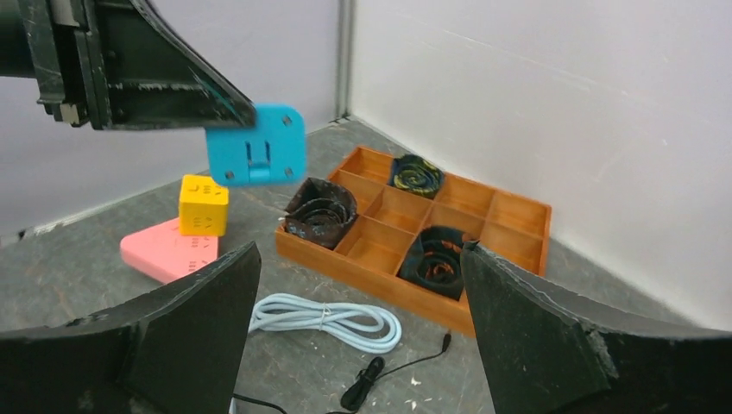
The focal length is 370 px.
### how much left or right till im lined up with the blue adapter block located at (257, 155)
The side-to-side move that centers the gripper on the blue adapter block located at (257, 155) is 7.0 centimetres to the left.

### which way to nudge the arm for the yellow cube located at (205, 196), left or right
From the hand's current position, the yellow cube located at (205, 196) is to the left.

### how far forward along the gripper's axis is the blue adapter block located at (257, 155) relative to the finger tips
The forward distance from the fingertips along the gripper's axis to the blue adapter block located at (257, 155) is 10.5 centimetres.

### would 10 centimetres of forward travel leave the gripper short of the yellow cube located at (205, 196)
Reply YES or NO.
YES

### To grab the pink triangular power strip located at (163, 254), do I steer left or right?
With respect to the fingers, the pink triangular power strip located at (163, 254) is located on the left.

